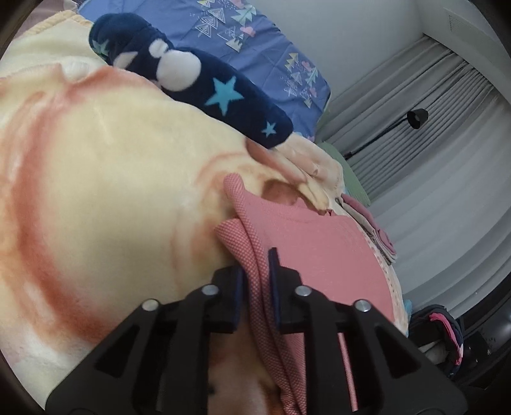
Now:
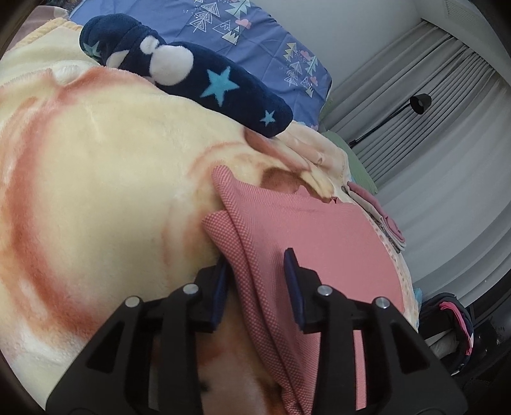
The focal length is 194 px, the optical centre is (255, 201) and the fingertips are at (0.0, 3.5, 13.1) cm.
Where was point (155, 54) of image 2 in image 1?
[163, 58]
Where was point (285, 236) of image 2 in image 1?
[284, 246]
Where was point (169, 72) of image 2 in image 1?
[176, 78]
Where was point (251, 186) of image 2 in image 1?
[256, 197]
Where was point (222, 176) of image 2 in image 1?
[236, 184]
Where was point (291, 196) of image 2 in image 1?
[290, 208]
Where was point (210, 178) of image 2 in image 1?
[217, 187]
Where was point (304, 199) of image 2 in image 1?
[302, 210]
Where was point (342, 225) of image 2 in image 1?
[336, 237]
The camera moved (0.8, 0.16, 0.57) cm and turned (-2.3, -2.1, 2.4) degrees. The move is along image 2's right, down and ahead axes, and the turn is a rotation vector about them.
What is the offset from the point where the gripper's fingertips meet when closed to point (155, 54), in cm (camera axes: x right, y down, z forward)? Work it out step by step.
Match in image 1: (163, 58)
Lens distortion: too large to triangulate
Depth by eye ≈ 16.9 cm
Right of the camera ≈ -12.9 cm
Down from the camera ≈ -18.9 cm
Offset = (right, down, depth) − fingertips = (-12.9, -18.9, 16.9) − (0.0, 3.5, 13.1) = (-12.9, -22.4, 3.8) cm
Between the fingers? no
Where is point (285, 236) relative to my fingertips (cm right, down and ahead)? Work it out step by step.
Match in image 1: (284, 246)
Lens distortion: small
With the camera's turn undone = (284, 246) rotated by (2.3, 2.1, -2.4) degrees = (293, 237)
Shift in x = 293 − 285 = 8 px, too small to triangulate
Depth by eye ≈ 15.2 cm
Right of the camera = (x − centre x) × depth / focal length = (285 − 255) × 15.2 / 194 = 2.4 cm
Down from the camera = (y − centre y) × depth / focal length = (236 − 201) × 15.2 / 194 = 2.7 cm
Offset = (right, down, depth) − fingertips = (2.4, 2.7, 15.2) − (0.0, 3.5, 13.1) = (2.4, -0.8, 2.1) cm
Between the fingers? no
